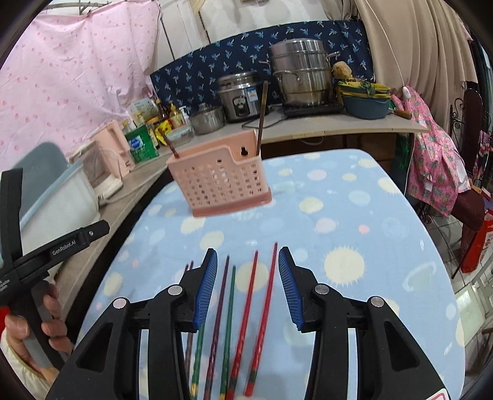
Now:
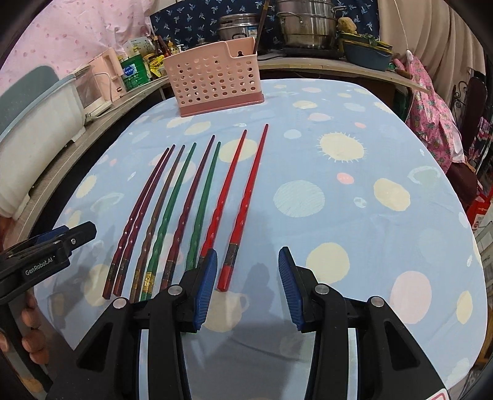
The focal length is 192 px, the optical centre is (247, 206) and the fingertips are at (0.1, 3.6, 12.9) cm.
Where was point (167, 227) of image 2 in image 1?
[202, 352]
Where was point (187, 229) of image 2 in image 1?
[218, 355]
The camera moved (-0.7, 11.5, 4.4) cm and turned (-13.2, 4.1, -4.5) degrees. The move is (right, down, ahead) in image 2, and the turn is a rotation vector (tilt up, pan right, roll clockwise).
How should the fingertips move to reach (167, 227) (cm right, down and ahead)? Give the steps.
Match in image 1: (202, 352)
Lens distortion: too large to triangulate
Depth by eye ≈ 18.2 cm
Right of the camera ≈ -8.1 cm
Down from the camera ≈ 2.1 cm
Offset = (right, down, depth) − fingertips = (-8.1, 2.1, 18.2) − (0.1, 3.6, 12.9) = (-8.2, -1.5, 5.3) cm
Between the fingers? no
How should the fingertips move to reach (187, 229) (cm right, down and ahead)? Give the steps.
Match in image 1: (218, 355)
Lens distortion: too large to triangulate
Depth by eye ≈ 17.7 cm
Right of the camera ≈ -5.8 cm
Down from the camera ≈ 2.2 cm
Offset = (right, down, depth) − fingertips = (-5.8, 2.2, 17.7) − (0.1, 3.6, 12.9) = (-5.9, -1.4, 4.8) cm
Between the fingers? no
